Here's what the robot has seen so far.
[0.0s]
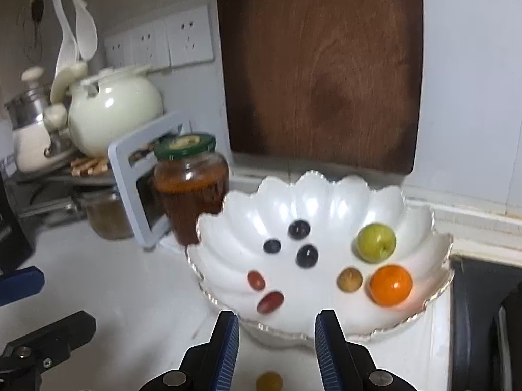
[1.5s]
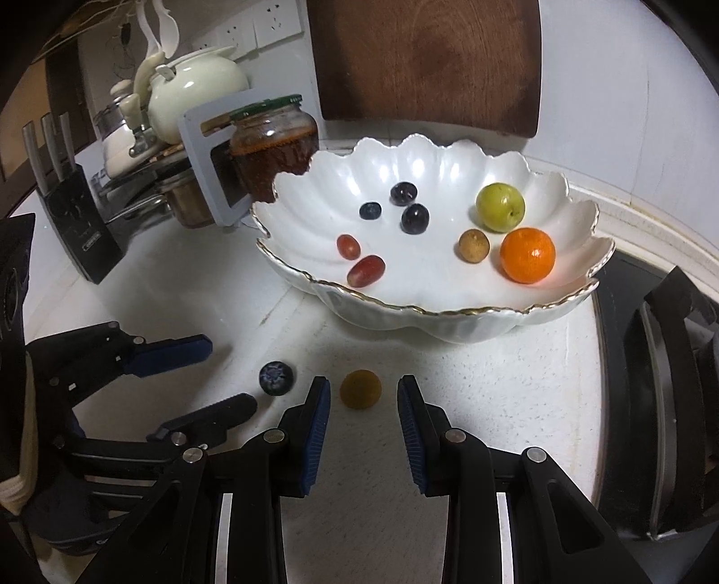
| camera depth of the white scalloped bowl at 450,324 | 4 in. |
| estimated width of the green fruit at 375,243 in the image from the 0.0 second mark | 2 in. |
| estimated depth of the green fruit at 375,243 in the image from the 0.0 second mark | 14 in. |
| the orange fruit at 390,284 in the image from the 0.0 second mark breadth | 2 in. |
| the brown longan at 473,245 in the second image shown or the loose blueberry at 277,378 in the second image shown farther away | The brown longan. |
